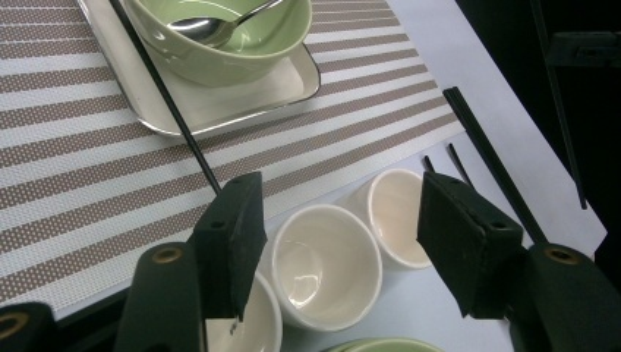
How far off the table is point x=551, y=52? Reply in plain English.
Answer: It's 0.115 m up.
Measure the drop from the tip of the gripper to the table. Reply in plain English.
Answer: The drop is 0.119 m.
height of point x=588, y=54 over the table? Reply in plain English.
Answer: It's 0.130 m up.
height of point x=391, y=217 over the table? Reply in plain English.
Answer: It's 0.025 m up.
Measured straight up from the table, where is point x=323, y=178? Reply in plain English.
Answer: It's 0.000 m up.
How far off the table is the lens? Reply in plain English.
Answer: The camera is at 0.212 m.
